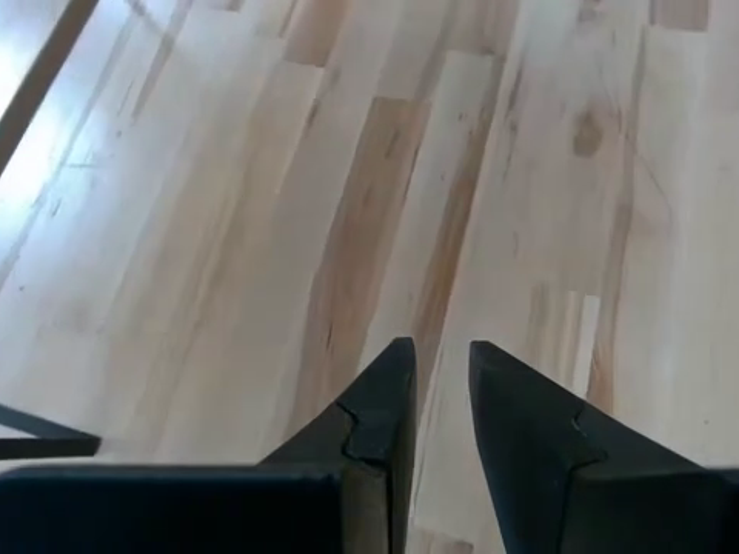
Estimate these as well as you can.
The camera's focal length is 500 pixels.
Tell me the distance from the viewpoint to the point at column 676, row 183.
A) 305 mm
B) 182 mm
A
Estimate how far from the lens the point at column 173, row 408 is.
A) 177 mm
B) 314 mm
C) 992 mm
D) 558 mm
B
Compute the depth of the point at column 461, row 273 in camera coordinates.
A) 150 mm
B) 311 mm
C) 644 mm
B
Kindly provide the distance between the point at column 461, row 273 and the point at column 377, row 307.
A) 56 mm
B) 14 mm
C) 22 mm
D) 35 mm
A
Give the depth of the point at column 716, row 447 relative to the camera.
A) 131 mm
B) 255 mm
B
